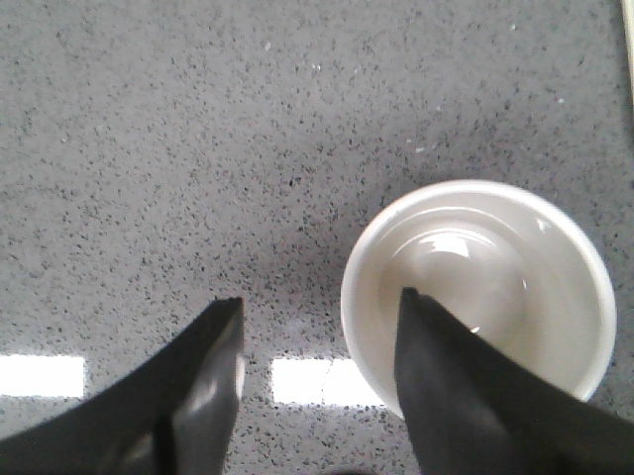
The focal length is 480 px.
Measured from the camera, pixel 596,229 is 25cm away.
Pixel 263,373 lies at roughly 27cm from the camera.
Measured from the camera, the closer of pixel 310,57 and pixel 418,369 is pixel 418,369.
